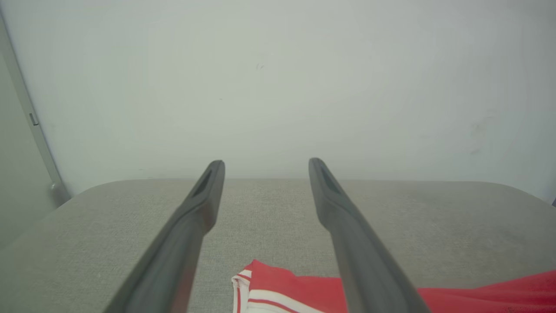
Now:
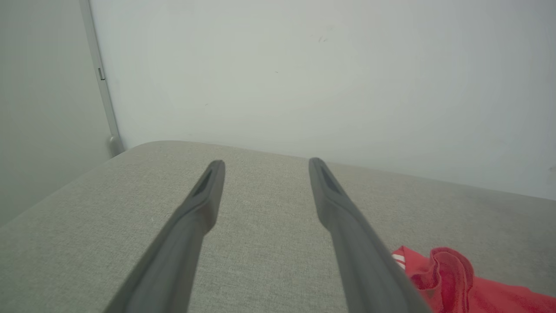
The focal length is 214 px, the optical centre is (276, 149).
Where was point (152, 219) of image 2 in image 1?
[99, 274]
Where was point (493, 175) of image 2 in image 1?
[427, 166]
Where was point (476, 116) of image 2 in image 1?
[403, 118]
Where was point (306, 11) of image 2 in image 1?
[240, 41]
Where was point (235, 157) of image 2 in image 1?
[186, 190]
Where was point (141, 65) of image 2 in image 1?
[78, 106]
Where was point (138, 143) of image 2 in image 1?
[85, 187]
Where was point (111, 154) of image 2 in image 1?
[55, 203]
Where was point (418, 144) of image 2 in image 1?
[359, 149]
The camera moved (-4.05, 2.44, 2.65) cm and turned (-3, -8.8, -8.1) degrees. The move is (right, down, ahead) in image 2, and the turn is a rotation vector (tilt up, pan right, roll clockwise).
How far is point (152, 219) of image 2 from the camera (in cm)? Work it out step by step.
In image 1: (99, 274)
Lens distortion: too large to triangulate
Estimated depth: about 27.5 cm
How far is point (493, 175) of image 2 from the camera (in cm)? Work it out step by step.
In image 1: (427, 166)
Lens distortion: too large to triangulate
Estimated depth: about 61.6 cm
